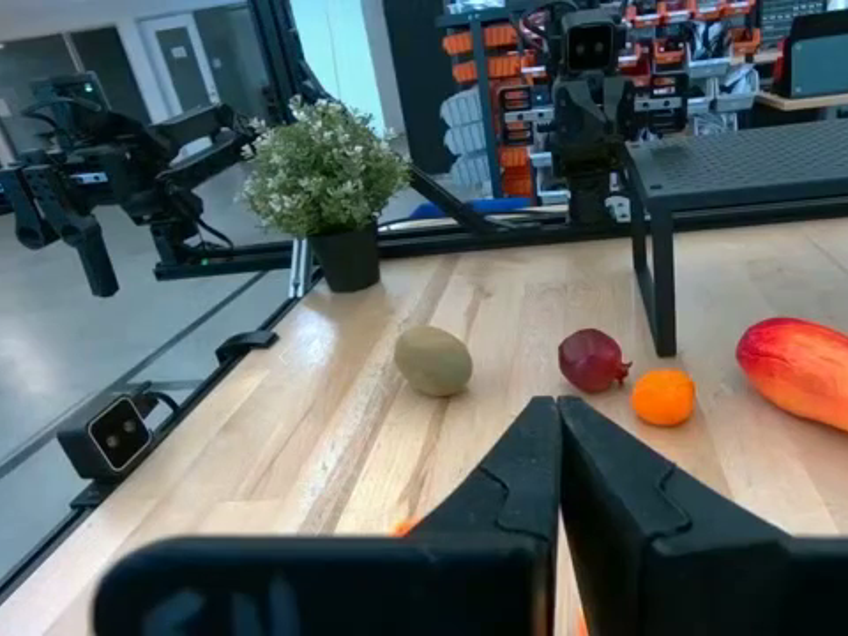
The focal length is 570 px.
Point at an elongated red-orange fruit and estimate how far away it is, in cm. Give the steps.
Location: (818, 373)
Endpoints: (812, 420), (840, 334)
Size in the image = √((840 − 812)² + (420 − 334)²) = 90 px
Actual size ≈ 5.7 cm
Distance from the camera = focal length × actual size / size in the image = 570 × 5.7 / 90 = 36.1 cm
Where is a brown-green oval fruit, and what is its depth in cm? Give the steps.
Location: (430, 354)
Endpoints: (396, 343), (467, 379)
Size in the image = √((467 − 396)² + (379 − 343)²) = 80 px
Actual size ≈ 6.5 cm
Distance from the camera = focal length × actual size / size in the image = 570 × 6.5 / 80 = 46.3 cm
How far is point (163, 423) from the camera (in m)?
0.473
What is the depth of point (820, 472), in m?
0.332
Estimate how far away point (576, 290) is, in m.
0.610
